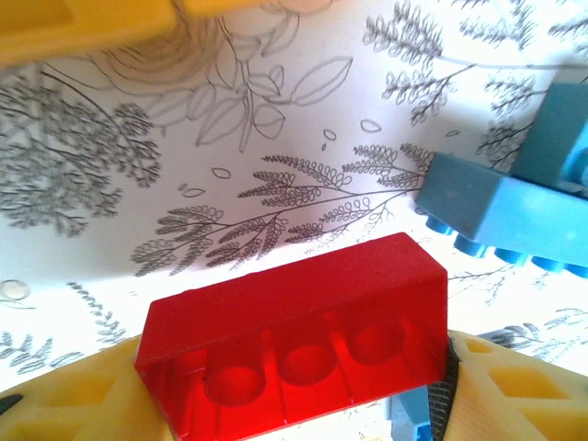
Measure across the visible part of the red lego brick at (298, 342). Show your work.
Physical size ≈ 6.6 cm
Endpoints: (144, 384), (446, 302)
Size in the image = sqrt((446 - 144)^2 + (384 - 302)^2) = 313 px
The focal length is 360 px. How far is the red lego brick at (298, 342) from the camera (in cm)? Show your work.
Depth = focal length * physical size / size in the image = 360 * 6.6 / 313 = 7.6 cm
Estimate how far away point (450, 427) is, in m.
0.08
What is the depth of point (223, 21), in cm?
9.2
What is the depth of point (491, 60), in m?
0.11
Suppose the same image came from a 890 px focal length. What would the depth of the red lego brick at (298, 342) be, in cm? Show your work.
Depth = focal length * physical size / size in the image = 890 * 6.6 / 313 = 18.8 cm
